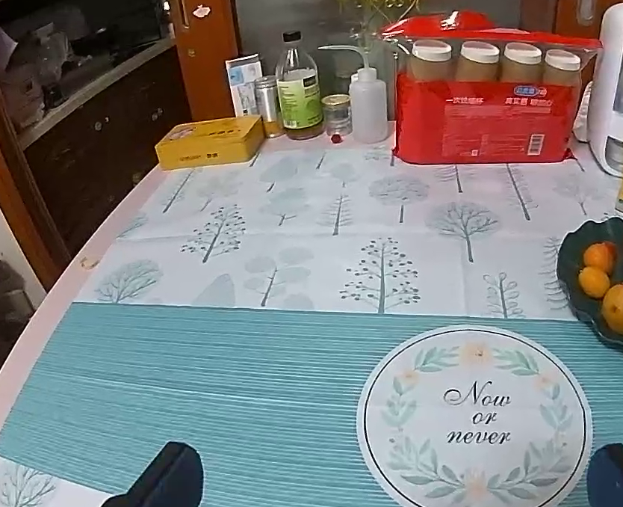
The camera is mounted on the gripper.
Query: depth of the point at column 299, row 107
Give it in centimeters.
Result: ~78.4 cm.
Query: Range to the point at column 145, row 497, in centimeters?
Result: ~8.5 cm.
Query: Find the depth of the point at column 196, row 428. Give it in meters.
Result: ~0.381 m.
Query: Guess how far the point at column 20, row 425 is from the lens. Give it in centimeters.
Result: ~40.7 cm.
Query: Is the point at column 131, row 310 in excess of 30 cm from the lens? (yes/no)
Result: Yes.
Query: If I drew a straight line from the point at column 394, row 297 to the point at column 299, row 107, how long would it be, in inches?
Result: ~17.6 in.
